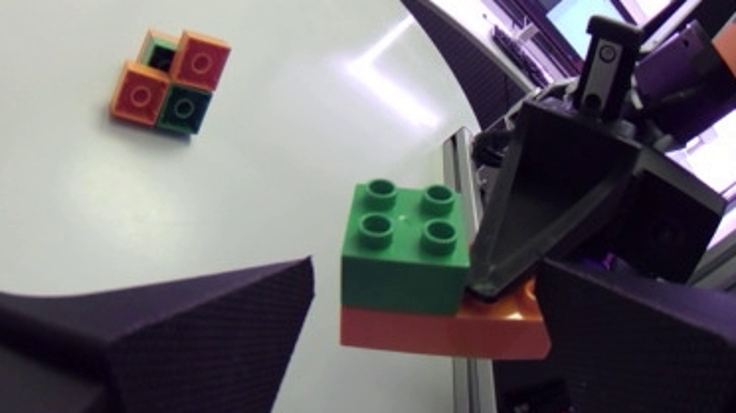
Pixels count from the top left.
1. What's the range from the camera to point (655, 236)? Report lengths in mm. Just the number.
175
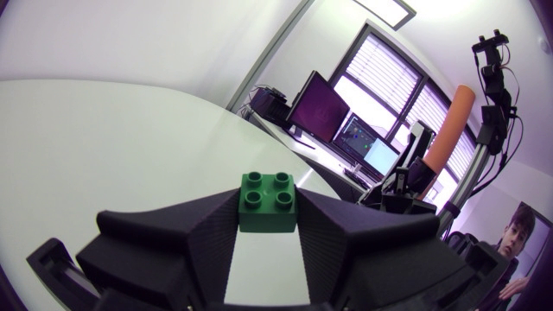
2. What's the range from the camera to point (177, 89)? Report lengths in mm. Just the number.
895
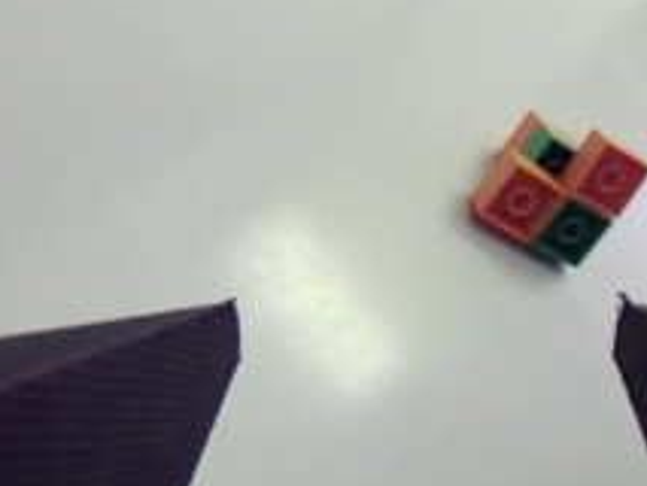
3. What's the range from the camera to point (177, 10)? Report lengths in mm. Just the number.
289
